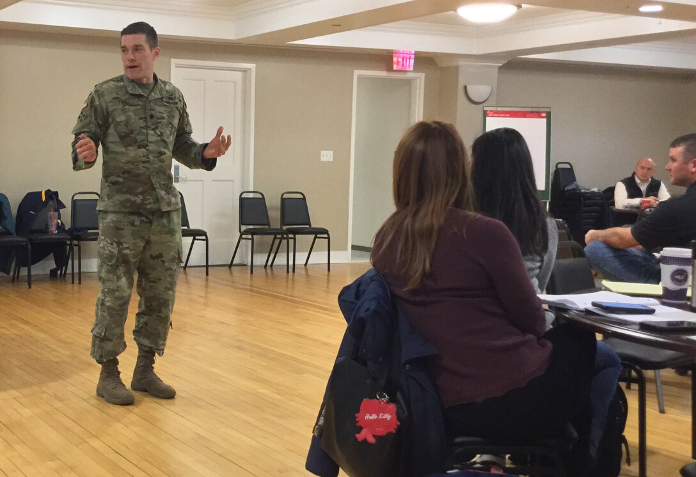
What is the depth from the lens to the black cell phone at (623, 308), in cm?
226.4
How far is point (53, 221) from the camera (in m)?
7.402
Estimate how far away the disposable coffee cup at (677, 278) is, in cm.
257.2
